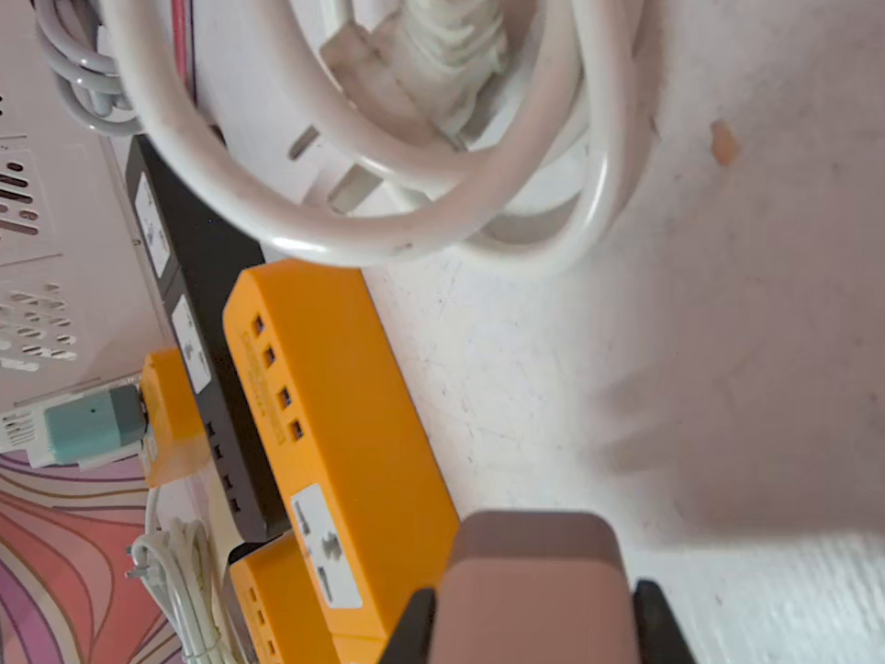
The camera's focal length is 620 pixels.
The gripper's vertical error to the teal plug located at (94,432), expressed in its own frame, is 14.9cm down.
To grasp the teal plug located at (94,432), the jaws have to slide left.
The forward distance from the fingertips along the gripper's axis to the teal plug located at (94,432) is 21.4cm.
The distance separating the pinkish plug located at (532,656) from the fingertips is 2.4cm.
